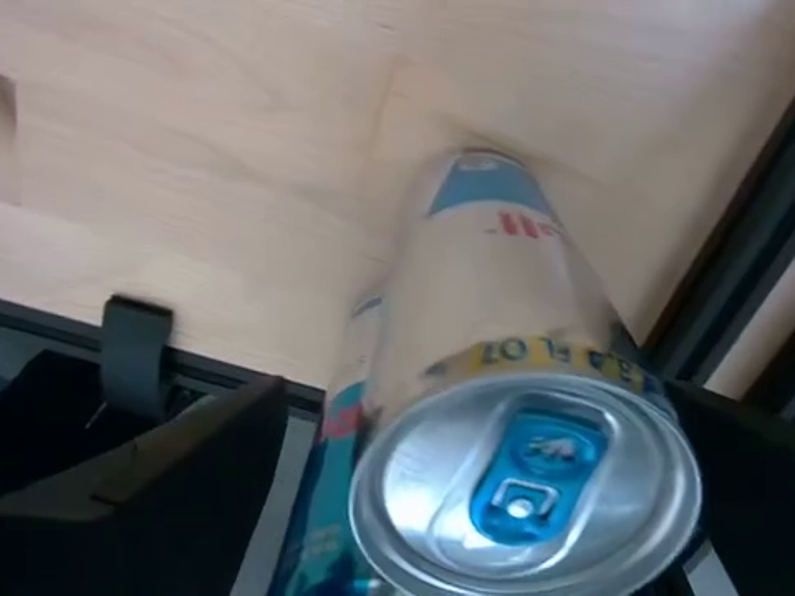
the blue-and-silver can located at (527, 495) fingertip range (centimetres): 3
